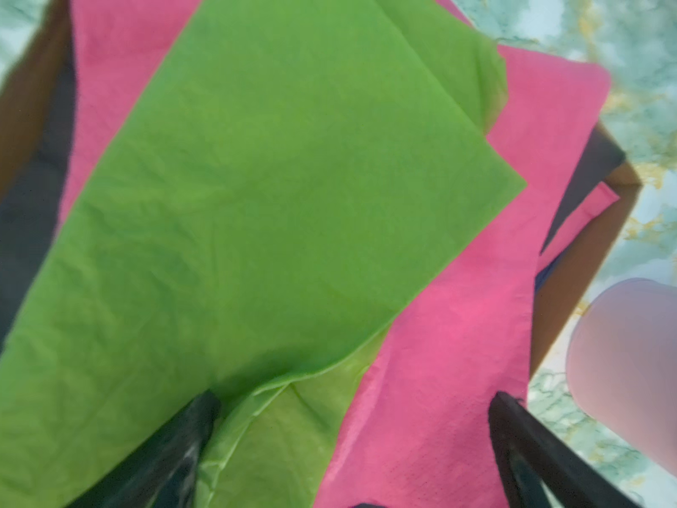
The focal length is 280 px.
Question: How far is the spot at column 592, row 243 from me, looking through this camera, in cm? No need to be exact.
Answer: 13cm

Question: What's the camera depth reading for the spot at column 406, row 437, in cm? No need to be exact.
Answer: 13cm

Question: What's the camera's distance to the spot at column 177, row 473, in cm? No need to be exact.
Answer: 8cm

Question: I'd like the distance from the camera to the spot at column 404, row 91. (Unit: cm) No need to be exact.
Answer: 9cm

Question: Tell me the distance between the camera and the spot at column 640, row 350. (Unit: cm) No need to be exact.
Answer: 16cm

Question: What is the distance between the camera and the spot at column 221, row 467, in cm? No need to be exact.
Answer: 9cm

